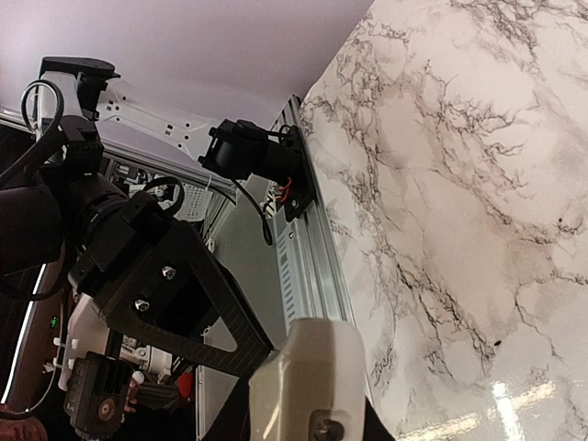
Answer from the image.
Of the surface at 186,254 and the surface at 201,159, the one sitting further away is the surface at 201,159.
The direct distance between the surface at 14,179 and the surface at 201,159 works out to 290 millimeters.
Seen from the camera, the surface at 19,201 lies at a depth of 147 millimeters.
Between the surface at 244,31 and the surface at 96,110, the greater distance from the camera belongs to the surface at 244,31.
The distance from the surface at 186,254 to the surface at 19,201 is 121 millimeters.
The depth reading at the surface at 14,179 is 170 millimeters.
